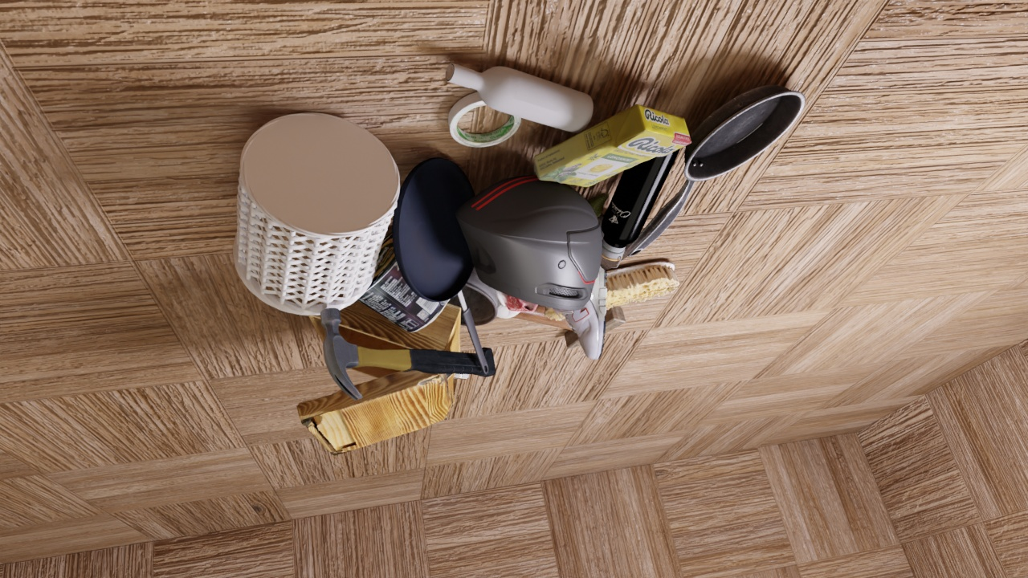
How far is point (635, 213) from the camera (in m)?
1.069
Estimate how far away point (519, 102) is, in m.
0.874
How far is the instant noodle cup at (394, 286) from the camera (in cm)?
109.6
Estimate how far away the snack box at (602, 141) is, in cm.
98.0
